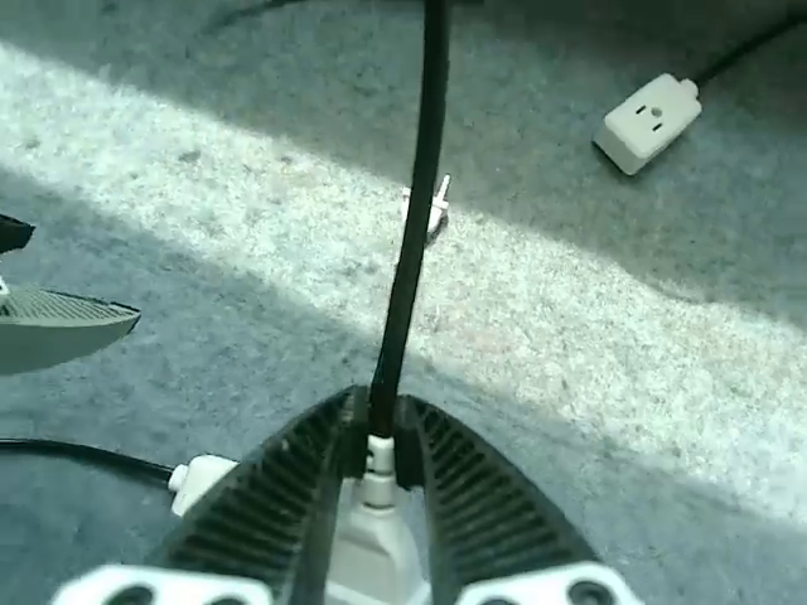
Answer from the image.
The estimated width of the white plug @ (637,131) is 1.2 inches.
The distance between the lens and the white plug @ (637,131) is 11.2 inches.
The maximum extent of the white plug @ (637,131) is roughly 2.3 inches.
